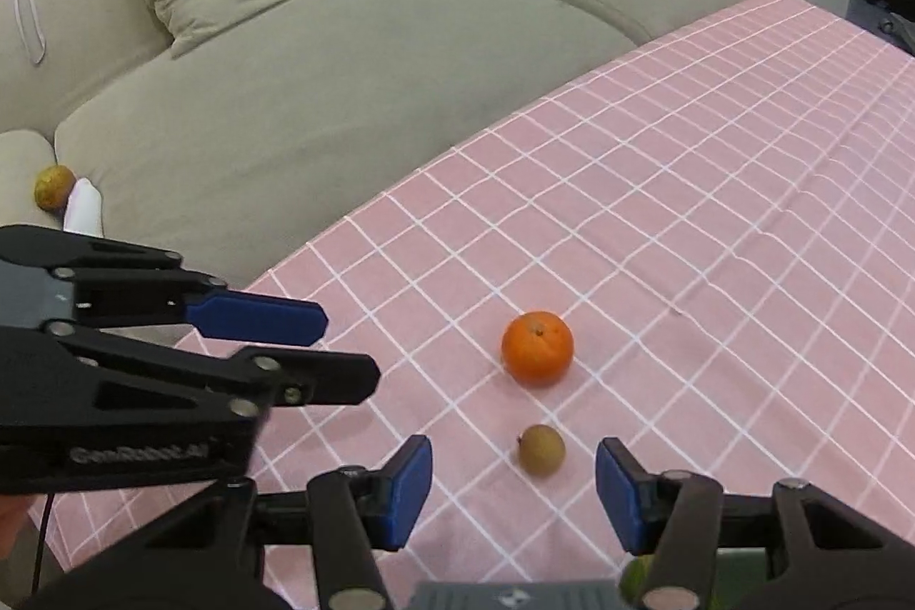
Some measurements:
the small brown fruit at (541, 449) width (centimeters): 2.8
more distant of the beige sofa at (351, 12) / the pink checked tablecloth at (773, 212): beige sofa
